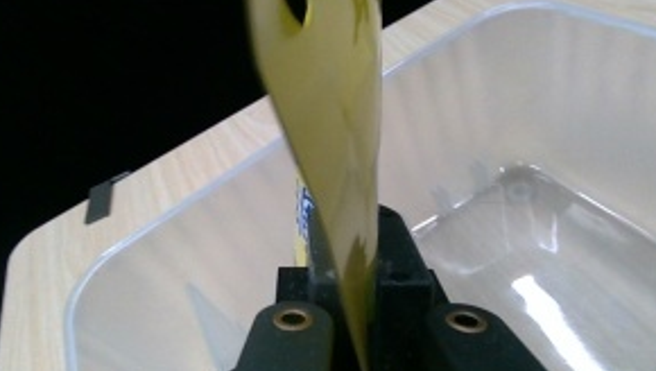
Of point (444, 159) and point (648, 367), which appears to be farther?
point (444, 159)

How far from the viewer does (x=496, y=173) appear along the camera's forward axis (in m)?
0.274

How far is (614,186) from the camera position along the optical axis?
233 mm

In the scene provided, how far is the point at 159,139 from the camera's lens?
0.907 metres

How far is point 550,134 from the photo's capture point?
0.254 meters

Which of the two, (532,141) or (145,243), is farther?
(532,141)

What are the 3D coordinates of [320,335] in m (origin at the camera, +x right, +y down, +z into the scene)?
(-0.001, 0.021, 0.068)

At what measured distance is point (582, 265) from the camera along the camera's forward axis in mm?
227

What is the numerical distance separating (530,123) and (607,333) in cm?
10.7

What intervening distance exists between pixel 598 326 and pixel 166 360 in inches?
7.34

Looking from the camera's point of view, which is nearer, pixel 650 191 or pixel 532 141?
pixel 650 191

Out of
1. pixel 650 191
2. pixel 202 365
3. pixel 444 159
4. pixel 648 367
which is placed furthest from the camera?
pixel 444 159

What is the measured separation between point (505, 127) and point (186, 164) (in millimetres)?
245

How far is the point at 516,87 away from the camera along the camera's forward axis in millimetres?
245

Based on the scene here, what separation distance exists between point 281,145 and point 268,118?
0.620 ft

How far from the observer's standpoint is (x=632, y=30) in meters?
0.186

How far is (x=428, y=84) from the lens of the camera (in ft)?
0.754

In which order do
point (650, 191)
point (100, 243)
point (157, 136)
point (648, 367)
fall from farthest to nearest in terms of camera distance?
point (157, 136), point (100, 243), point (650, 191), point (648, 367)

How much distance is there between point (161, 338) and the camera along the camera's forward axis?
0.718ft

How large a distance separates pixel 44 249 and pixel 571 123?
0.375 m

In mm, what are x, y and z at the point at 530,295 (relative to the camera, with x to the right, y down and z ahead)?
(91, 50, 225)

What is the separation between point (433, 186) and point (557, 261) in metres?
0.069

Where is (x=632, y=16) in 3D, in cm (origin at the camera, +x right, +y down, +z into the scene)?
(20.0, -11.1, 33.7)
